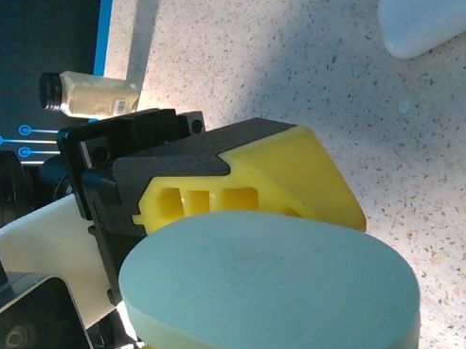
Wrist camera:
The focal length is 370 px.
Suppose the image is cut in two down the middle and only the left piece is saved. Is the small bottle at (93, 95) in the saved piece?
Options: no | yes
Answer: yes
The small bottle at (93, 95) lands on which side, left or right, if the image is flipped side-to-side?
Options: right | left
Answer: right
